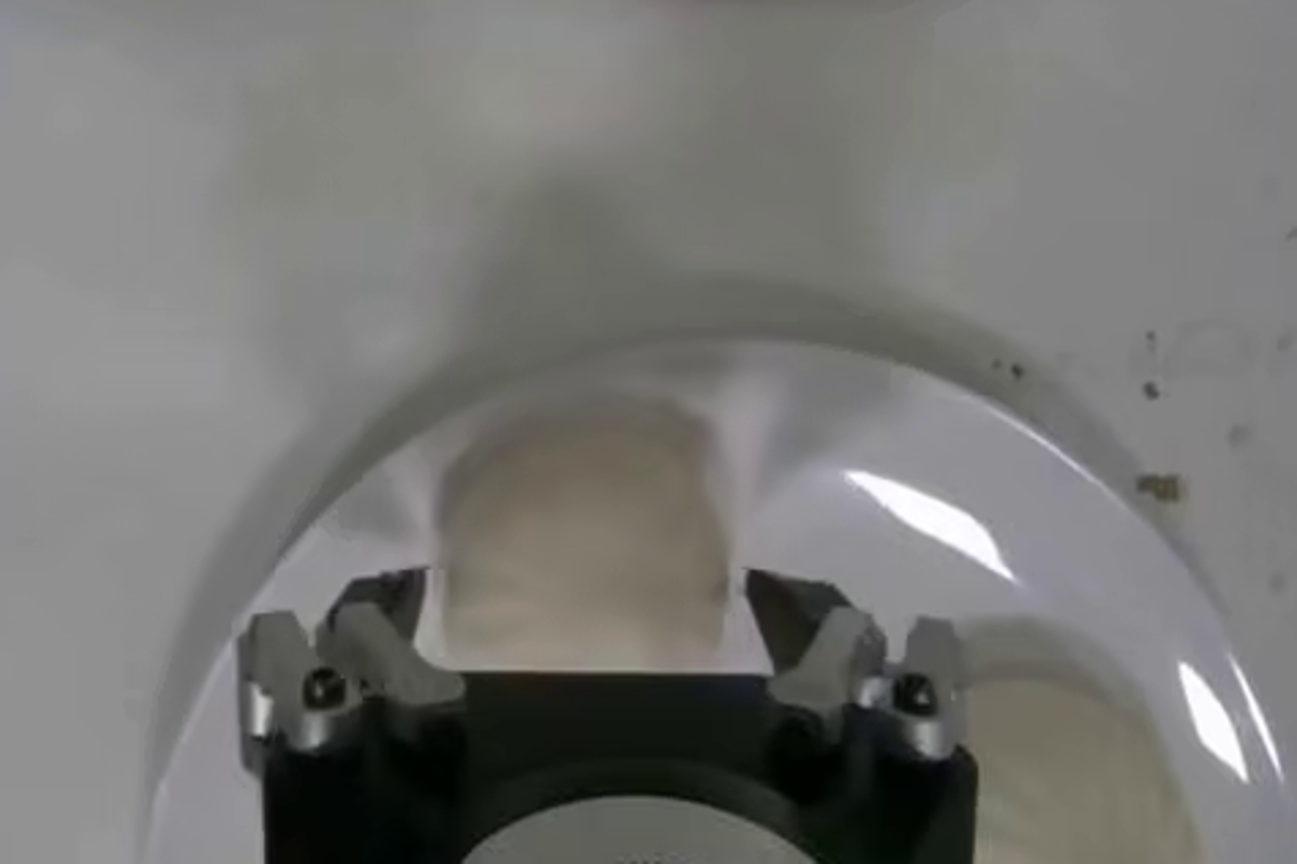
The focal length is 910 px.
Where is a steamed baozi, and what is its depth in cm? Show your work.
Pixel: (584, 527)
Endpoints: (440, 532), (728, 532)
Size in the image = 728 - 440 = 288 px
Actual size ≈ 8.2 cm
Distance from the camera = focal length × actual size / size in the image = 910 × 8.2 / 288 = 25.9 cm
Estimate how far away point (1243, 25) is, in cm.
29.8
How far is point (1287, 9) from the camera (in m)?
0.299
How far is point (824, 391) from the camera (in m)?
0.259
